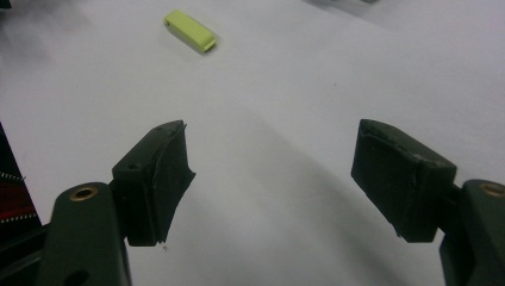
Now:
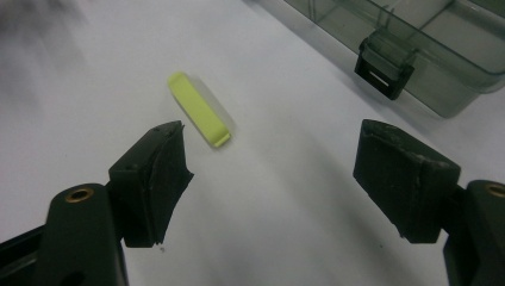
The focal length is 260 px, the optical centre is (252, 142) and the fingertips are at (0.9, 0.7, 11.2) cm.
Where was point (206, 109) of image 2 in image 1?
[196, 25]
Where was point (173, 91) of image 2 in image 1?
[169, 20]
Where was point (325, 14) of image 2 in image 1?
out of view
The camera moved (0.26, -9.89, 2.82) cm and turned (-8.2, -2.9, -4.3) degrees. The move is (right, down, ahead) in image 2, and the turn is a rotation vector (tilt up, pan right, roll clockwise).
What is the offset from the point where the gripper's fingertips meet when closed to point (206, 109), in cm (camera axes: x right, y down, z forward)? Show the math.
In image 1: (196, 25)
Lens distortion: small
With the camera's turn undone = (196, 25) rotated by (8.2, 2.9, 4.3) degrees = (217, -26)
Shift in y = -26 - 109 = -135 px
Pixels from centre = -26 - 142 = -168 px
Depth = (focal length * move down - pixels from centre * move ahead) / shift = (260 * (-9.89) - (-168) * 2.82) / (-135) = (-2571.4 - (-473.76)) / (-135) = -2097.64 / (-135) = 15.5 cm
Right of the camera = (x - centre x) * depth / focal length = (206 - 252) * 15.5 / 260 = -2.7 cm
Down from the camera = (y - centre y) * depth / focal length = (109 - 142) * 15.5 / 260 = -2.0 cm
Offset = (right, down, depth) - fingertips = (-2.7, -2.0, 15.5) - (0.9, 0.7, 11.2) = (-3.6, -2.7, 4.3) cm
Between the fingers? no
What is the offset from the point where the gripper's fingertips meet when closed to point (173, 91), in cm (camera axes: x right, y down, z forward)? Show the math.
In image 1: (169, 20)
Lens distortion: small
With the camera's turn undone = (169, 20) rotated by (8.2, 2.9, 4.3) degrees = (188, -33)
Shift in y = -33 - 91 = -124 px
Pixels from centre = -33 - 142 = -175 px
Depth = (focal length * move down - pixels from centre * move ahead) / shift = (260 * (-9.89) - (-175) * 2.82) / (-124) = (-2571.4 - (-493.5)) / (-124) = -2077.9 / (-124) = 16.8 cm
Right of the camera = (x - centre x) * depth / focal length = (173 - 252) * 16.8 / 260 = -5.1 cm
Down from the camera = (y - centre y) * depth / focal length = (91 - 142) * 16.8 / 260 = -3.3 cm
Offset = (right, down, depth) - fingertips = (-5.1, -3.3, 16.8) - (0.9, 0.7, 11.2) = (-6.0, -4.0, 5.6) cm
Between the fingers? no
